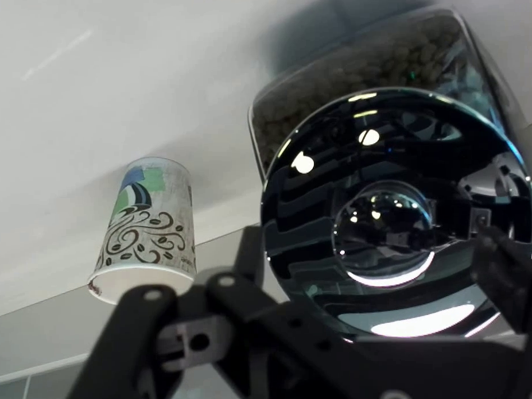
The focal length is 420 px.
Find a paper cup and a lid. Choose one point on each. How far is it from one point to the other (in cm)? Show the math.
Paper cup: at (146, 252), depth ≈ 31.9 cm
Lid: at (396, 172), depth ≈ 19.0 cm
Offset in the image plane ≈ 16.5 cm
Depth offset = 31.9 - 19.0 = 12.9 cm
Distance = √(offset in the image plane² + depth offset²) = √(16.5² + 12.9²) = 20.9 cm
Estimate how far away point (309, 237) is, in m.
0.207
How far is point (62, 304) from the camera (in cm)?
61.0
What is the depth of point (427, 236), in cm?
18.9
